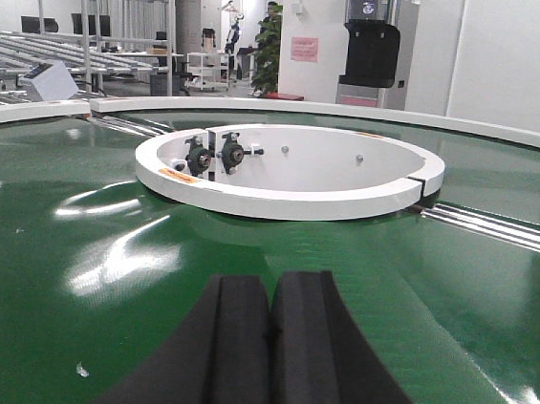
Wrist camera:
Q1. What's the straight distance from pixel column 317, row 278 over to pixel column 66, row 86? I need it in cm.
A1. roughly 184.6 centimetres

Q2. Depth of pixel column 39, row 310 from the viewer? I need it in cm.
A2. roughly 42.7 centimetres

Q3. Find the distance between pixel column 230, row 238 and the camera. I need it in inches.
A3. roughly 23.8 inches

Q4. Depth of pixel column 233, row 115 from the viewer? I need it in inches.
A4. roughly 61.0 inches

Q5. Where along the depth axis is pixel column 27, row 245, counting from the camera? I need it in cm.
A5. roughly 54.8 centimetres

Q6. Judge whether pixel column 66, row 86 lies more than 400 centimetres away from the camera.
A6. no

